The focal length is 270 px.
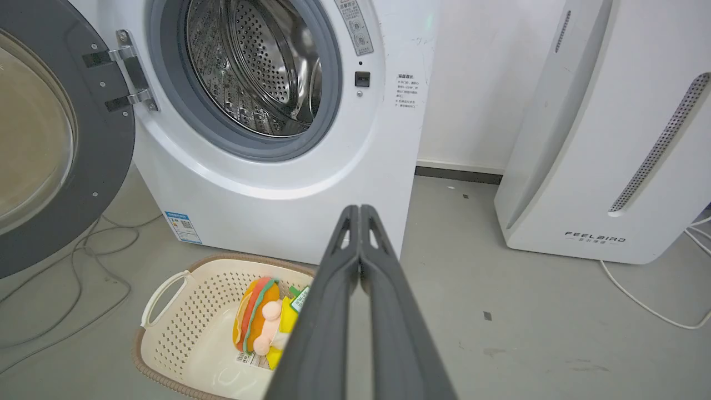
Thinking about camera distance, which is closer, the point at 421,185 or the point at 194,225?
the point at 194,225

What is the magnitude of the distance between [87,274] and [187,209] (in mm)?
364

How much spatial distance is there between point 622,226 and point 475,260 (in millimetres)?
346

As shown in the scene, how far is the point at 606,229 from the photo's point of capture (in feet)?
2.112

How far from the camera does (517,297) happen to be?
0.655 m

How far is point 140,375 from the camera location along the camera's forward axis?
0.515 m

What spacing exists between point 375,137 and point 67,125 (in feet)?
1.571

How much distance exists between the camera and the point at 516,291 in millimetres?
667

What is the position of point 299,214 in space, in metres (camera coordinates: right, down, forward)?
(-0.117, 0.037, 0.588)

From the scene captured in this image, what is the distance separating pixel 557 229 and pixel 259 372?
0.756 m

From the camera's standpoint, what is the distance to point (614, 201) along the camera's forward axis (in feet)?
1.937

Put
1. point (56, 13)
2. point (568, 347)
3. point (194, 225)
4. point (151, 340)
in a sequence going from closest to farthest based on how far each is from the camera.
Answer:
point (56, 13)
point (151, 340)
point (568, 347)
point (194, 225)

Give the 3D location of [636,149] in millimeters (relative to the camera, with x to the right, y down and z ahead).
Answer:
(553, -92, 510)

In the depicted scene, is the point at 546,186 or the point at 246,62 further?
the point at 246,62

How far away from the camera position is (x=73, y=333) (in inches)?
22.33

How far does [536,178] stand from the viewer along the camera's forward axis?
650mm

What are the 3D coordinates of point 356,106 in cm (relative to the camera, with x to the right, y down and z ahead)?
(0.4, -14.6, 44.0)

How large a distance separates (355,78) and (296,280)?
1.278 feet

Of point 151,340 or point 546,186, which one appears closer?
point 151,340

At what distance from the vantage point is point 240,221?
64.6 cm

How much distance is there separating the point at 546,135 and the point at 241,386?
808 mm

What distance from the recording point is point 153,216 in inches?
35.10

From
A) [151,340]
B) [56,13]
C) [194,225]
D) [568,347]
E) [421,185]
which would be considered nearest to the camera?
[56,13]
